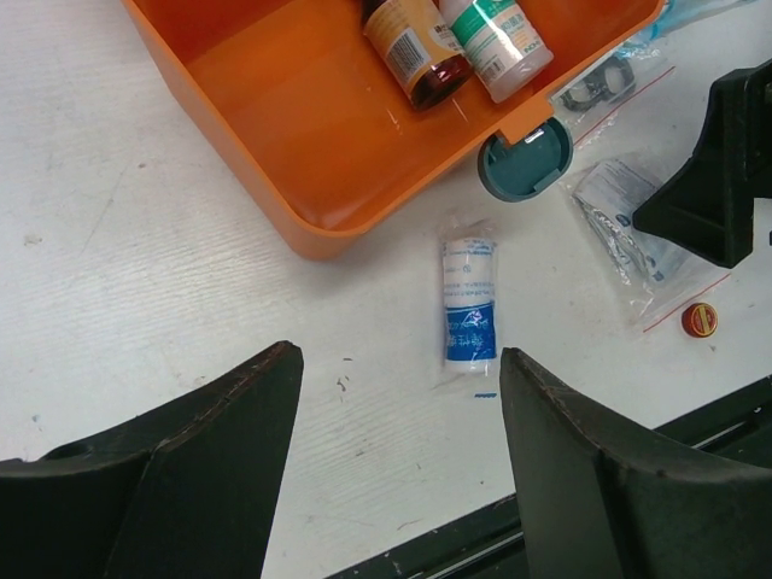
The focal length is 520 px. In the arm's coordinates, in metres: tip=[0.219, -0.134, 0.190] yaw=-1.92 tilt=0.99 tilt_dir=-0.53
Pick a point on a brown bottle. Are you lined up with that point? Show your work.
Brown bottle: at (405, 29)
Going straight down, the gripper lands at: (332, 346)
Error right in the image ~ 0.033 m
Error up in the image ~ 0.183 m
Image right, in the arm's axes = (cos(yaw), sin(yaw)) = (cos(-1.92), sin(-1.92)) = (-0.342, -0.940)
Image up, in the arm's axes = (-sin(yaw), cos(yaw)) = (0.940, -0.342)
Move = error right * image right + error up * image up = 0.033 * (-0.342, -0.940) + 0.183 * (0.940, -0.342) = (0.161, -0.094) m
New position = tip + move = (0.219, -0.134) + (0.161, -0.094) = (0.380, -0.228) m
Distance to move = sqrt(0.161**2 + (-0.094)**2) = 0.186 m
Lined up (within 0.02 m)? 0.186 >= 0.02, so no
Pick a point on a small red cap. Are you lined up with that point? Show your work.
Small red cap: at (701, 314)
Going straight down, the gripper lands at: (332, 346)
Error right in the image ~ 0.270 m
Error up in the image ~ 0.024 m
Image right, in the arm's axes = (cos(yaw), sin(yaw)) = (cos(-1.92), sin(-1.92)) = (-0.342, -0.940)
Image up, in the arm's axes = (-sin(yaw), cos(yaw)) = (0.940, -0.342)
Move = error right * image right + error up * image up = 0.270 * (-0.342, -0.940) + 0.024 * (0.940, -0.342) = (-0.070, -0.262) m
New position = tip + move = (0.219, -0.134) + (-0.070, -0.262) = (0.149, -0.396) m
Distance to move = sqrt((-0.070)**2 + (-0.262)**2) = 0.271 m
Lined up (within 0.02 m)? 0.271 >= 0.02, so no
